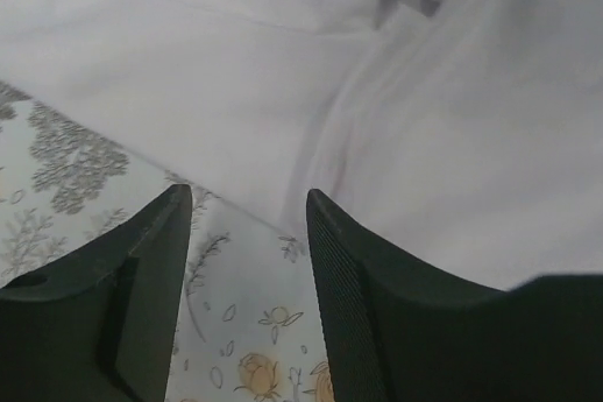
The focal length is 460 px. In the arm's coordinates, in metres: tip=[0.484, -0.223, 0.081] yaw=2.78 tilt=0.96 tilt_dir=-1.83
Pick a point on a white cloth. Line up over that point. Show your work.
White cloth: pixel (190, 0)
Going straight down, the gripper lands at: (268, 190)
Gap right in the picture ≈ -0.038 m
Gap up in the picture ≈ 0.092 m
Picture right, in the arm's axes = (cos(yaw), sin(yaw)) = (cos(2.78), sin(2.78)) = (-0.935, 0.354)
Picture up, in the arm's axes = (-sin(yaw), cos(yaw)) = (-0.354, -0.935)
Move = gap right · picture right + gap up · picture up = -0.038 · (-0.935, 0.354) + 0.092 · (-0.354, -0.935) = (0.003, -0.099) m
New position = tip + move = (0.484, -0.223) + (0.003, -0.099) = (0.487, -0.322) m
Distance to move = √(0.003² + (-0.099)²) = 0.099 m
Lined up before the move (within 0.02 m)? 0.099 ≥ 0.02, so no
